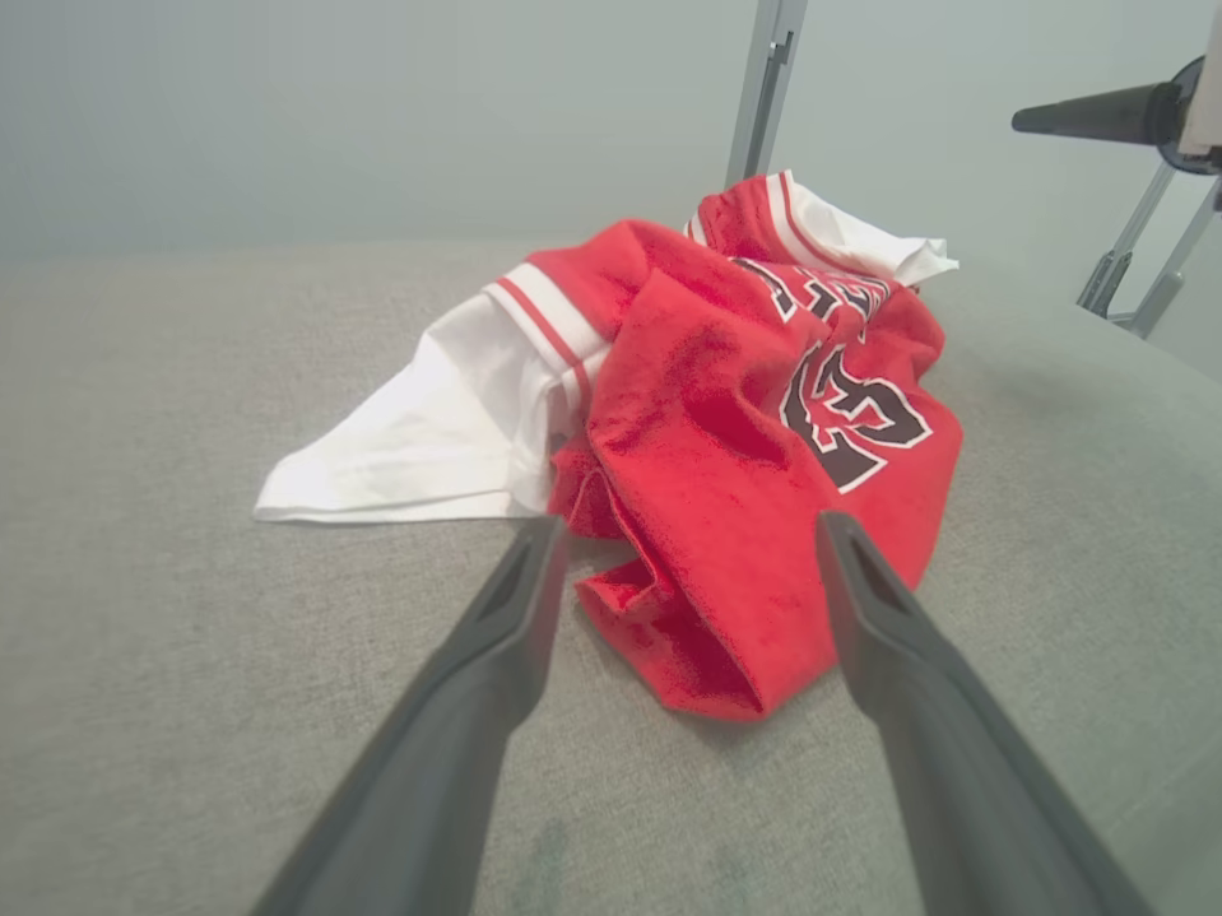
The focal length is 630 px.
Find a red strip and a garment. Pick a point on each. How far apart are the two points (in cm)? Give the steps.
Red strip: at (557, 342), depth ≈ 19.4 cm
Garment: at (687, 364), depth ≈ 19.4 cm
Gap across the image ≈ 4.1 cm
Depth gap = 19.4 - 19.4 = 0.0 cm
Distance = √(gap across the image² + depth gap²) = √(4.1² + 0.0²) = 4.1 cm
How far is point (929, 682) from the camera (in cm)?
7.0
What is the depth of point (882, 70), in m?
0.820
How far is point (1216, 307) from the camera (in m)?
1.068
